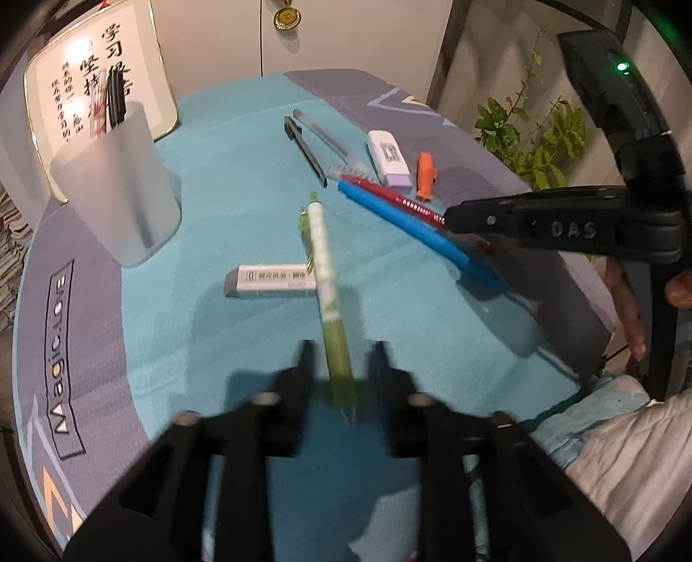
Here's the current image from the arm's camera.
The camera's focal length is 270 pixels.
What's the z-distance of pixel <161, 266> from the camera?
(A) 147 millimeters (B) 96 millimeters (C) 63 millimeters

(A)

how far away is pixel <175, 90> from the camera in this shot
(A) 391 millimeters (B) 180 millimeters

(A)

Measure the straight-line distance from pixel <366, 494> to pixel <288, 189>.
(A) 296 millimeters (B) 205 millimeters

(B)

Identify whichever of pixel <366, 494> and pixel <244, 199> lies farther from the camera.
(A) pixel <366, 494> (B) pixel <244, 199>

(B)

